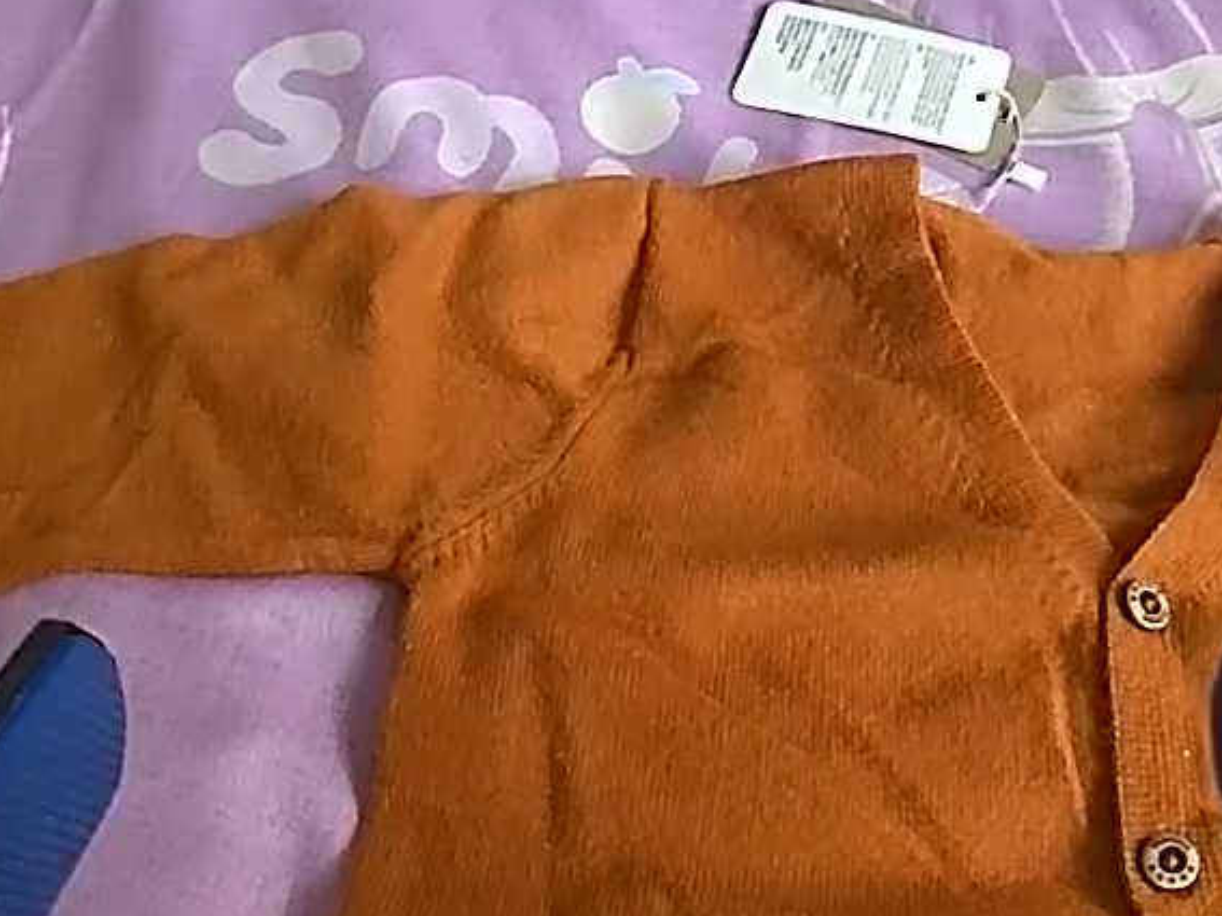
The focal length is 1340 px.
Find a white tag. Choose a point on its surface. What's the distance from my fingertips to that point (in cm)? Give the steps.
Where the fingertips would meet: pixel (658, 619), depth: about 13.1 cm
White tag: pixel (871, 82), depth: about 42.5 cm
Ahead = object depth - fingertip depth = 42.5 - 13.1 = 29.4 cm
Right of the fingertips: about 6.8 cm
Down from the fingertips: about -9.6 cm
Distance = sqrt(ahead^2 + right^2 + down^2) = sqrt(29.4^2 + 6.8^2 + (-9.6)^2) = 31.7 cm
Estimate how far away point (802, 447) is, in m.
0.313
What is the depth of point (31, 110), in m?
0.410
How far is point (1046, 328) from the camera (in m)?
0.341
